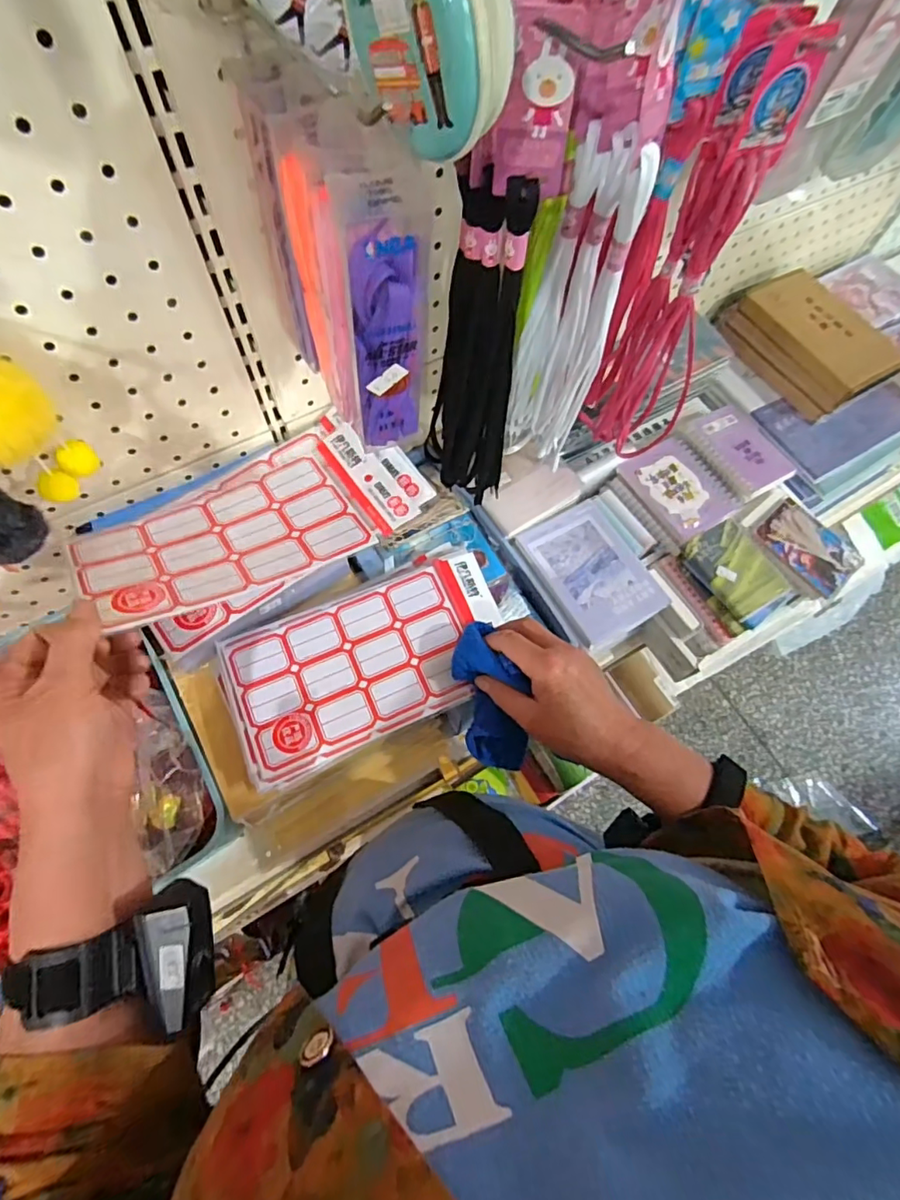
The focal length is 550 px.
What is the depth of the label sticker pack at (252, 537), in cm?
41.9
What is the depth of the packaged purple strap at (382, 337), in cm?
28.3
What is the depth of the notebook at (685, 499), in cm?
61.9
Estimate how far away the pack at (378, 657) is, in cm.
48.2
